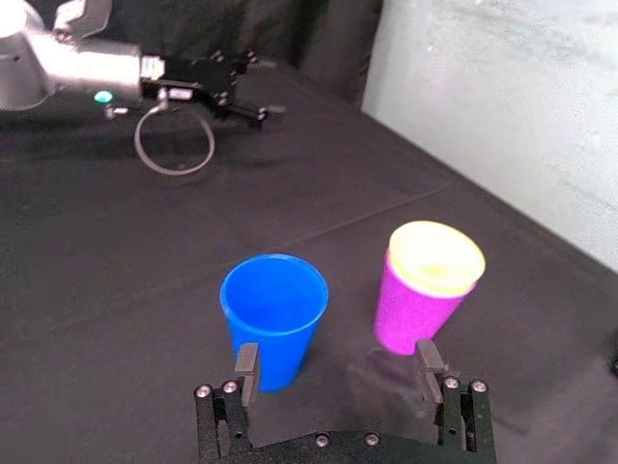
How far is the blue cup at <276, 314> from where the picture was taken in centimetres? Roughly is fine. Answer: 28 centimeters
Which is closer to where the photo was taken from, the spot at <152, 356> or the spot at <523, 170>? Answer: the spot at <152, 356>
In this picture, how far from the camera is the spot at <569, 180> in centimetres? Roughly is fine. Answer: 67 centimeters
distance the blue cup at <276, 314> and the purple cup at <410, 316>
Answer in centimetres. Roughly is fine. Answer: 10 centimeters
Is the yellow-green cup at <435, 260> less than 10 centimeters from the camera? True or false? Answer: false
